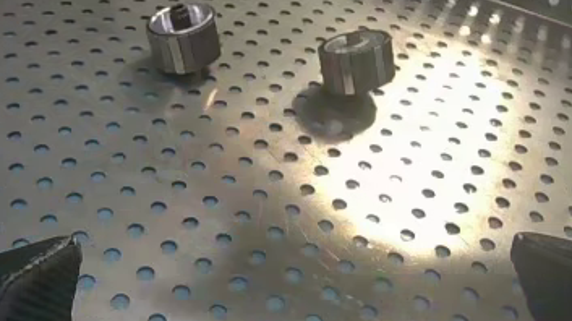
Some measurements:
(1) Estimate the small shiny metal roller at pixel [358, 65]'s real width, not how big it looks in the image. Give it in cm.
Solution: 3.6
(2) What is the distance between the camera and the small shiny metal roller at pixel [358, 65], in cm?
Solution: 31.0
